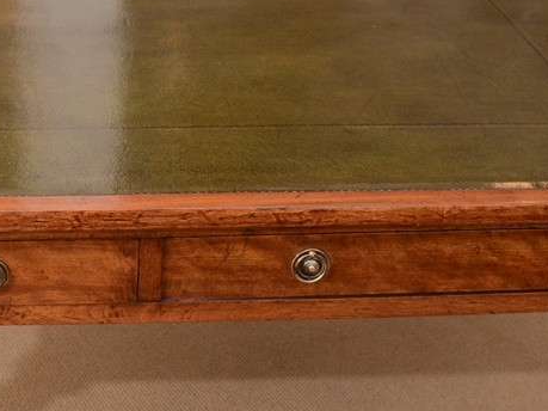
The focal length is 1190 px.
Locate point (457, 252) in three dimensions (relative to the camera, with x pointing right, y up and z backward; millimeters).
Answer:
(237, -63, -1601)

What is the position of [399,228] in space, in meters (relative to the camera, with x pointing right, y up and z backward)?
(0.16, -0.03, -1.56)

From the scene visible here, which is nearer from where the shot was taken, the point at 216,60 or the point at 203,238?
the point at 203,238

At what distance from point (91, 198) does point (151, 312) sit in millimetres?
202

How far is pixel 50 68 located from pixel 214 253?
476 mm

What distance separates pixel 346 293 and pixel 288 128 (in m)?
0.25

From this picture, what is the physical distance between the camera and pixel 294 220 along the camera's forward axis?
1.50m

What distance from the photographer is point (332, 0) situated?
218cm

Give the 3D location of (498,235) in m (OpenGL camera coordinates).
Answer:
(0.29, -0.04, -1.60)

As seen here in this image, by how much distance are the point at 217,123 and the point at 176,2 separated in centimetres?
51

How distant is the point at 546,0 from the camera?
2213 mm

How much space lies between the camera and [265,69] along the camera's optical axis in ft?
6.16

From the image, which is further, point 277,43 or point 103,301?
point 277,43

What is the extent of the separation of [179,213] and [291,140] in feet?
0.82

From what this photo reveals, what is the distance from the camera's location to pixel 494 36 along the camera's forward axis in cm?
205

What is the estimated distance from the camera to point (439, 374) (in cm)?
262

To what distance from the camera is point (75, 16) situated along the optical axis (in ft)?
6.67

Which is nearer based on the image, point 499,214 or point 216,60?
point 499,214

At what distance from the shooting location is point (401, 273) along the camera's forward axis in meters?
1.60

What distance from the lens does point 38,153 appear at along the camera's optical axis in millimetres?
1575

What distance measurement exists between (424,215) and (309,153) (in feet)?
0.61
